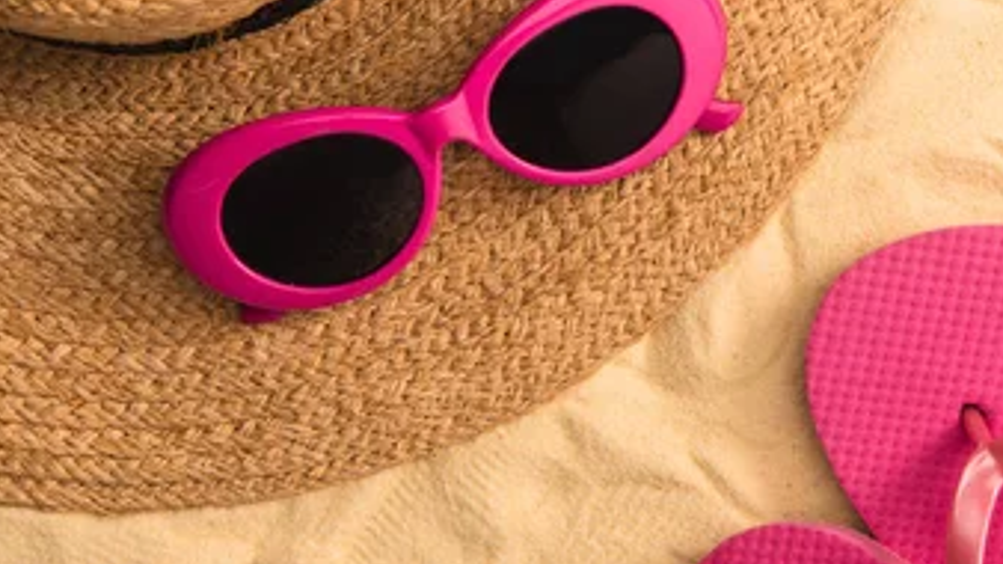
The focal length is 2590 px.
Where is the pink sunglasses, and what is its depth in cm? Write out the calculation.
Pixel: (508, 105)
Edge pixels: (182, 259), (722, 22)
Span in pixels = sqrt((722 - 182)**2 + (259 - 22)**2) = 590 px
Actual span ~ 14.0 cm
Distance from the camera = focal length * actual span / span in pixels = 2590 * 14.0 / 590 = 61.5 cm
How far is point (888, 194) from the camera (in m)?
0.70
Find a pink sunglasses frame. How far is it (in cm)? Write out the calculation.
Pixel: (446, 129)
Edge pixels: (179, 247), (719, 10)
Span in pixels = sqrt((719 - 179)**2 + (247 - 10)**2) = 590 px
Actual span ~ 13.9 cm
Distance from the camera = focal length * actual span / span in pixels = 2590 * 13.9 / 590 = 61.0 cm
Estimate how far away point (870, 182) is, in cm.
69.5
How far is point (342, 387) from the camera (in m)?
0.66
